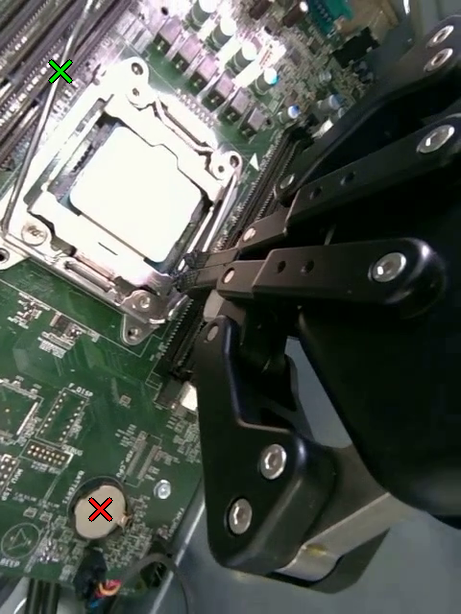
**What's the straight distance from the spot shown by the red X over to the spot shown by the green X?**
0.166 m.

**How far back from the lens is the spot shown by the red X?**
0.146 m.

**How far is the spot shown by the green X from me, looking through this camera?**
0.139 m.

